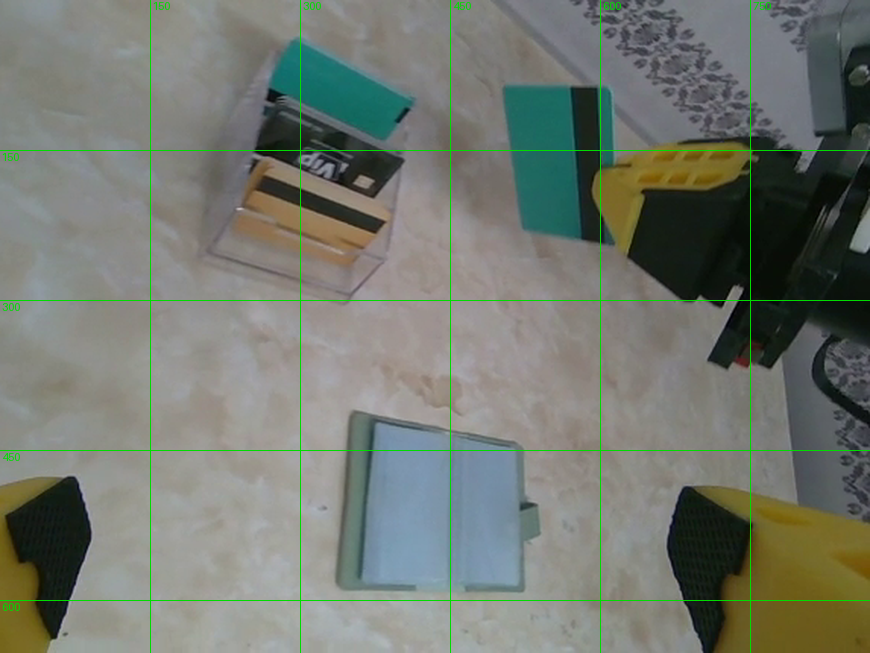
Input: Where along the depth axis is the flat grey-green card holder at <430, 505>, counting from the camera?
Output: 396 millimeters
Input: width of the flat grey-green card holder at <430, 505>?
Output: 102 millimeters
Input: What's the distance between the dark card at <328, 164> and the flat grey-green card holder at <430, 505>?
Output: 231 millimeters
